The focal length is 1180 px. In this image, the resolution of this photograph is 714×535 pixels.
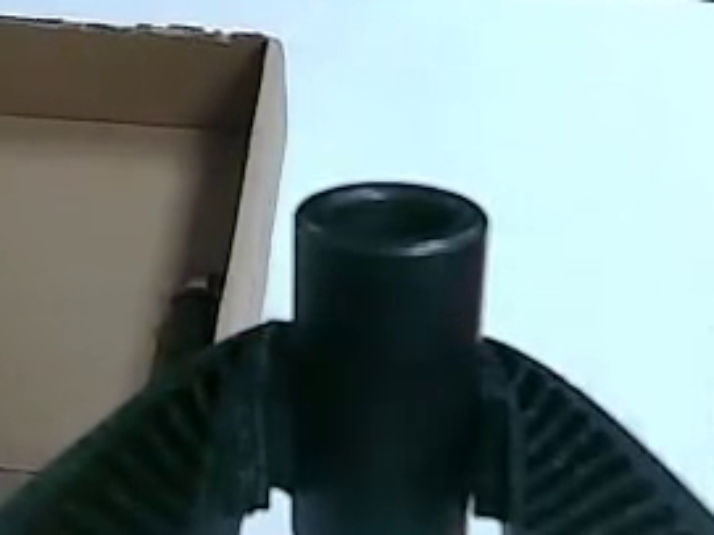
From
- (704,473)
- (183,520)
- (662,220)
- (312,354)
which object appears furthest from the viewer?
(662,220)

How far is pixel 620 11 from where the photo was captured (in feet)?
1.464

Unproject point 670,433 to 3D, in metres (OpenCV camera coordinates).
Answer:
(0.096, 0.051, 0.361)

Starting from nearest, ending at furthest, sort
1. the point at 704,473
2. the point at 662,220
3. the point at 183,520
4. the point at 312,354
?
the point at 183,520
the point at 312,354
the point at 704,473
the point at 662,220

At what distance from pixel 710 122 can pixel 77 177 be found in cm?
22.4

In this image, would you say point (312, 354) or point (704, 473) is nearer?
point (312, 354)

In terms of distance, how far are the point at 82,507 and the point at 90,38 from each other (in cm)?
29.8

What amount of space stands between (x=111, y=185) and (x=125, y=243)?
2.4 centimetres

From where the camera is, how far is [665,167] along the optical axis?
1.347 feet

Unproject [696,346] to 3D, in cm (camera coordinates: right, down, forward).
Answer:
(10.9, 2.5, 37.6)

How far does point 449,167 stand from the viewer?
413 millimetres

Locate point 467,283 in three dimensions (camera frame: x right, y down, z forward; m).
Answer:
(0.012, 0.002, 0.133)

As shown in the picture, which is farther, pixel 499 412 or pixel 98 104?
pixel 98 104

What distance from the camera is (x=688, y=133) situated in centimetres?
41.8

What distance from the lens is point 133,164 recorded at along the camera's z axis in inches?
16.32

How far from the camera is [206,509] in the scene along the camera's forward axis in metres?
0.114

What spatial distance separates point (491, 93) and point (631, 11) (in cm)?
6.8

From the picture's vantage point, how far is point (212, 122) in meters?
0.417

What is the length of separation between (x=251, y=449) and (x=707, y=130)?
0.322 meters

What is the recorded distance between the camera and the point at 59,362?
37.7 cm

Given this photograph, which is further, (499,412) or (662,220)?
(662,220)

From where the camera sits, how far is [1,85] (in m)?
0.412

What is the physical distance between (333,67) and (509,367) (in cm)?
30.7
